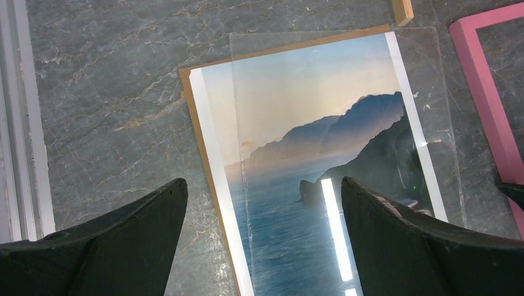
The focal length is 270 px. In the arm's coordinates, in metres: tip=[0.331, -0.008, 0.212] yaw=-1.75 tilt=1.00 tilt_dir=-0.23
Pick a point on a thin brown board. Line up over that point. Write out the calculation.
Thin brown board: at (380, 29)
Spot straight below the gripper: (252, 180)
Offset right in the picture ≈ 0.187 m
Offset up in the picture ≈ 0.216 m
Picture right, in the arm's axes = (cos(yaw), sin(yaw)) = (cos(-1.75), sin(-1.75)) = (-0.178, -0.984)
Picture up, in the arm's axes = (-sin(yaw), cos(yaw)) = (0.984, -0.178)
Move = offset right × picture right + offset up × picture up = 0.187 × (-0.178, -0.984) + 0.216 × (0.984, -0.178) = (0.179, -0.222) m
New position = tip + move = (0.331, -0.008) + (0.179, -0.222) = (0.510, -0.230) m
Distance to move = √(0.179² + (-0.222)²) = 0.285 m
Lined up before the move (within 0.02 m)? 0.285 ≥ 0.02, so no
